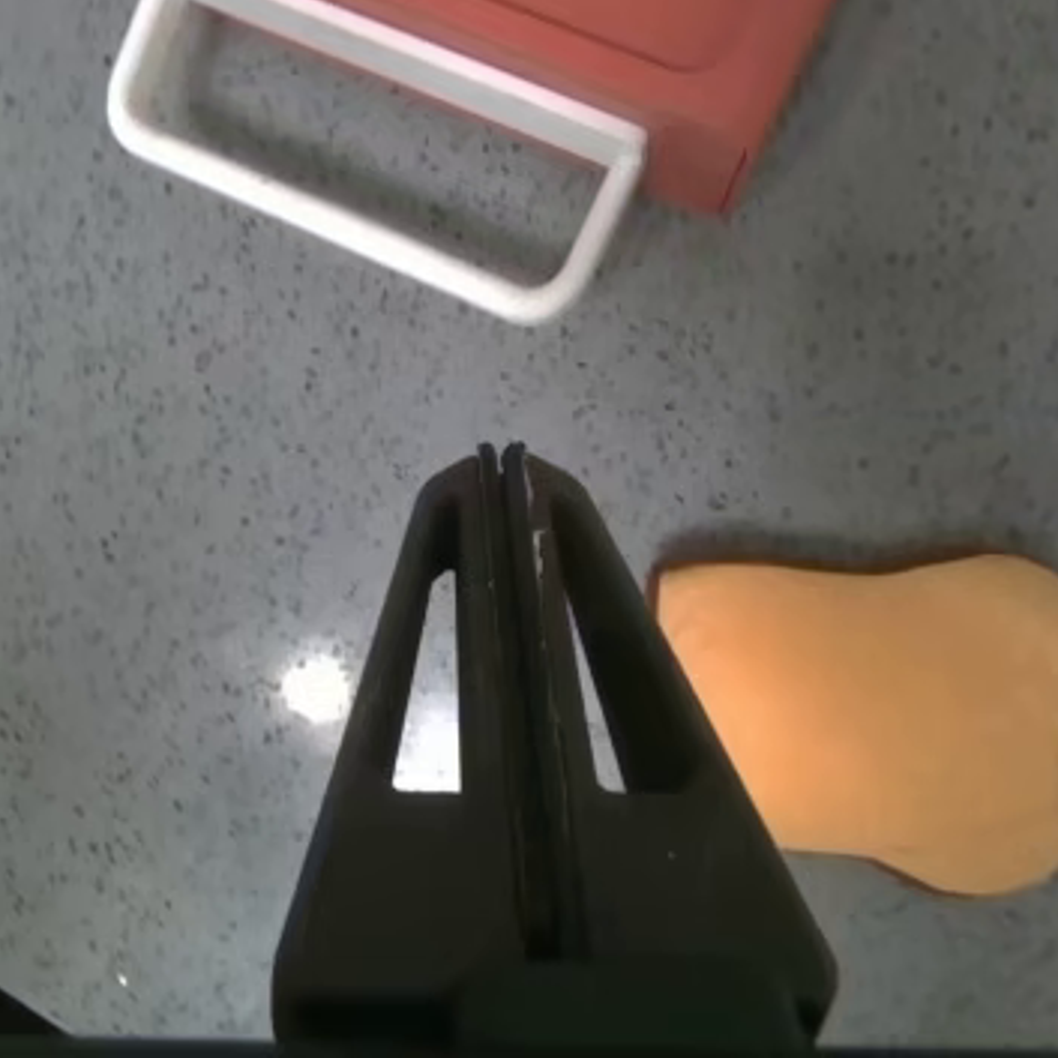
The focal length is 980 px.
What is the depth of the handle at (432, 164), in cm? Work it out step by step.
Actual span ≈ 15.1 cm
Opposite edges: (123, 39), (609, 237)
Apparent span = √((609 − 123)² + (237 − 39)²) = 525 px
Depth = focal length × actual span ÷ apparent span = 980 × 15.1 ÷ 525 = 28.2 cm
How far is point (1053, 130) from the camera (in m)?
0.271
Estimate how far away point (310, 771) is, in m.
0.327
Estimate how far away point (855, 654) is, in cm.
26.8
